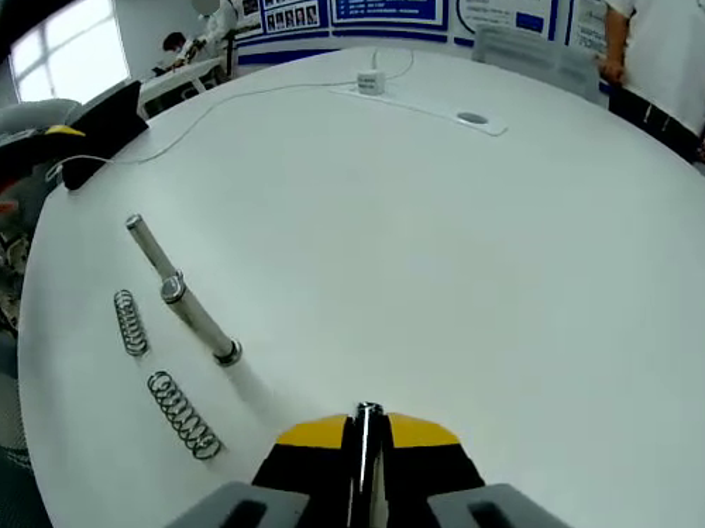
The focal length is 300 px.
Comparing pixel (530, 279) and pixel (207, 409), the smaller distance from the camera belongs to pixel (207, 409).
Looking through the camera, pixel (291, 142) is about 0.307 m away.
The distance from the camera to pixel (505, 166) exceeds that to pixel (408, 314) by 0.099 m.
